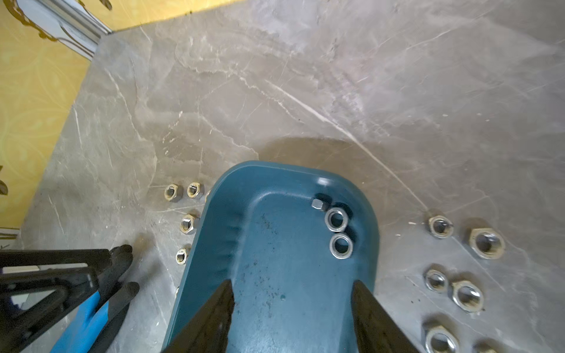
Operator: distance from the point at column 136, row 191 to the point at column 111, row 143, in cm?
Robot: 13.2
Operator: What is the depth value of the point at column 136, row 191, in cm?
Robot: 32.7
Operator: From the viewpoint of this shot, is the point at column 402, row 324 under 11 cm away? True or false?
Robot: False
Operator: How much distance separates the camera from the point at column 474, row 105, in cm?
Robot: 20.6
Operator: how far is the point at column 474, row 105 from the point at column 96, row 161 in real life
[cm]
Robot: 59.1
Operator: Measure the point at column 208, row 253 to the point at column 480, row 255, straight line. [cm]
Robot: 24.8
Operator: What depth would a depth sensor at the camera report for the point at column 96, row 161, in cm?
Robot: 38.1
